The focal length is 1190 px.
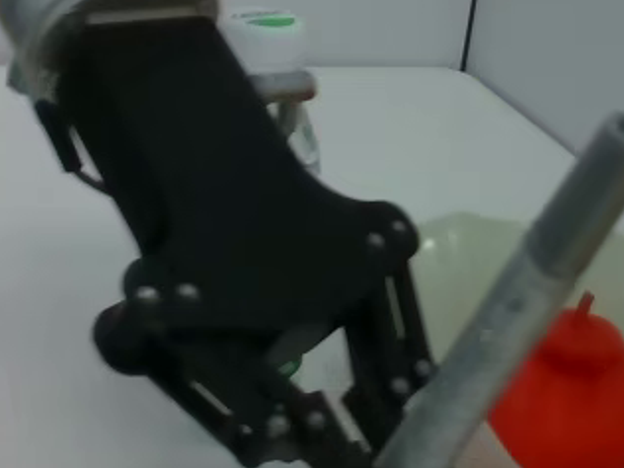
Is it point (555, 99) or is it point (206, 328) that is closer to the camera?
point (206, 328)

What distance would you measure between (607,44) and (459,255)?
28.0 cm

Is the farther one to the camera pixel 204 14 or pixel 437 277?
pixel 437 277

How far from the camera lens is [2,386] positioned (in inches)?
20.77

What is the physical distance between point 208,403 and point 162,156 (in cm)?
7.0

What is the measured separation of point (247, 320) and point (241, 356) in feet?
0.036

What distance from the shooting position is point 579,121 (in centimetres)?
84.0

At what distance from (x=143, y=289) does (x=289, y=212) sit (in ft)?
0.154

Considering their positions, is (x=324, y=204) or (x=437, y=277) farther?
(x=437, y=277)

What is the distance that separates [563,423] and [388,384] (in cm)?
14.7

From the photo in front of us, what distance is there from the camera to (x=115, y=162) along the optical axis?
0.347 metres

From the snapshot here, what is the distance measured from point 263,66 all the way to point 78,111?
104 millimetres

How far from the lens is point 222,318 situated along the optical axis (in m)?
0.317

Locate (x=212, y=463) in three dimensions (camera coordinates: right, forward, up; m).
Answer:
(-0.040, 0.494, -0.093)

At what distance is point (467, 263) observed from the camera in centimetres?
59.6

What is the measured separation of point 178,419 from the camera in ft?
1.696

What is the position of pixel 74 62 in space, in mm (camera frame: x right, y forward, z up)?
(-69, 355, 50)

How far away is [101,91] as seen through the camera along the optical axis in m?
0.347

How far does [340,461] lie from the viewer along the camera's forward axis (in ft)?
1.068

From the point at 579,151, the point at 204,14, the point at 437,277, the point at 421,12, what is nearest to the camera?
the point at 204,14

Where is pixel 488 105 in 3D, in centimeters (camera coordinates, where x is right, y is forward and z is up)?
(13.8, 92.7, 10.1)

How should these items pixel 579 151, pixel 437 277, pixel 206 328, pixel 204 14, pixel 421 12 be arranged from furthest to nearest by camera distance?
1. pixel 421 12
2. pixel 579 151
3. pixel 437 277
4. pixel 204 14
5. pixel 206 328

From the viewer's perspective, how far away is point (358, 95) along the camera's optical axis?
2.989 feet
